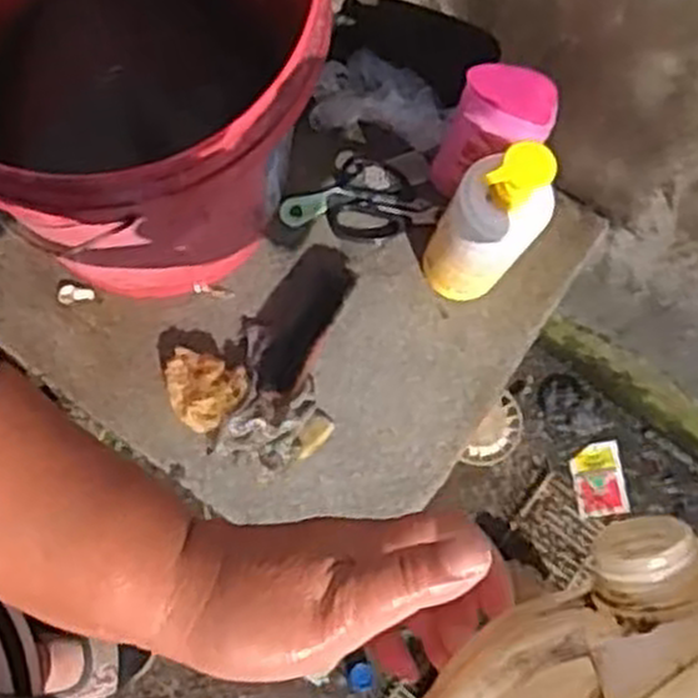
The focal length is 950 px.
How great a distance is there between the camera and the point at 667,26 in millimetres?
729

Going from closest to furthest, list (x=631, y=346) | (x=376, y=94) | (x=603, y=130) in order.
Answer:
1. (x=603, y=130)
2. (x=376, y=94)
3. (x=631, y=346)

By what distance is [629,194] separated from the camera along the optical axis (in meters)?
0.956

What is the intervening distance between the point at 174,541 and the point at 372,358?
0.639 metres

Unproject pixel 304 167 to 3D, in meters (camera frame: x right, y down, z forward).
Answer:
(-0.048, -0.191, 0.988)

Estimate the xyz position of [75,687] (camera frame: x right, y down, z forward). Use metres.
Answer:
(-0.359, 0.443, 1.234)

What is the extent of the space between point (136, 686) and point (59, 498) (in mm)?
1074

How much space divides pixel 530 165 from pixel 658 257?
15.09 inches

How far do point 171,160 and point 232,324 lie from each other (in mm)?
375

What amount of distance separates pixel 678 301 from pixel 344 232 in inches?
15.27

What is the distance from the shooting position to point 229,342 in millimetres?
947

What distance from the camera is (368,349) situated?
0.958 metres

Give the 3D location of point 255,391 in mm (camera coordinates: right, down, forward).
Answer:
(-90, 40, 903)

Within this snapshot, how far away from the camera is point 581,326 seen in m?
1.321

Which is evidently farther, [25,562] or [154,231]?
[154,231]

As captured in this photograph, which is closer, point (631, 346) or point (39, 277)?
point (39, 277)

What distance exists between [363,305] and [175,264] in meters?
0.226

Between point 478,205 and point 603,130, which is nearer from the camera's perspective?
point 478,205

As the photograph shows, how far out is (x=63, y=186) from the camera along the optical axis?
0.582m

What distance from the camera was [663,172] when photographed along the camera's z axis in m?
0.888

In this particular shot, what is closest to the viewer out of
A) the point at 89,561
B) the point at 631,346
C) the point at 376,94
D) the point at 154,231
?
the point at 89,561

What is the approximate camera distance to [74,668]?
1231 millimetres

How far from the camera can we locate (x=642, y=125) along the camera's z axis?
2.773ft
